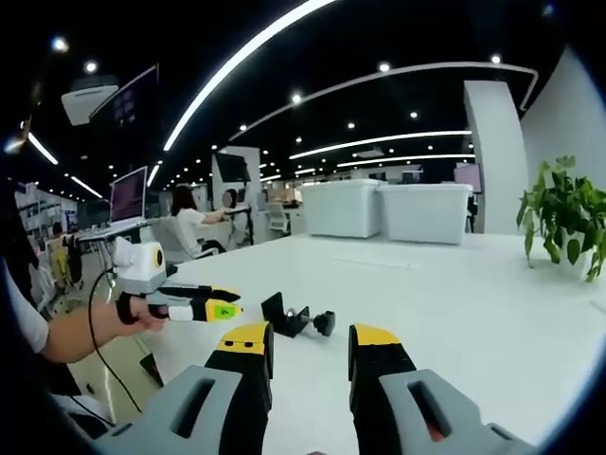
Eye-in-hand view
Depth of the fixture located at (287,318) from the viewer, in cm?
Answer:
Its depth is about 28.0 cm.
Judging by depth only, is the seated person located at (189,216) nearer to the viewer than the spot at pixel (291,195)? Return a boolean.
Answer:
True
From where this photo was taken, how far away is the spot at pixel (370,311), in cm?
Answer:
I'd estimate 32.6 cm.
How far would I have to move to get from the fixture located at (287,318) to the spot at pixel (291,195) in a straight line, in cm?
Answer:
433.0 cm or so.
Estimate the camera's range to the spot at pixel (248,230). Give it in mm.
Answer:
Somewhere near 2514 mm.
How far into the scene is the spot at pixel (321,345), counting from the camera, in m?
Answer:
Its depth is about 0.247 m.
